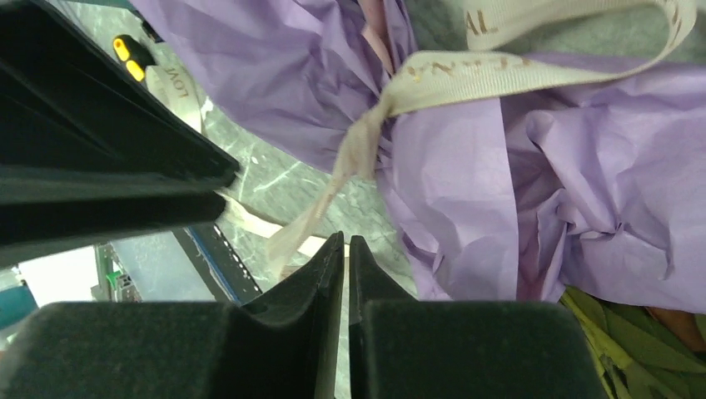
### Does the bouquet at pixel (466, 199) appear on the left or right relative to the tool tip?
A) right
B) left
A

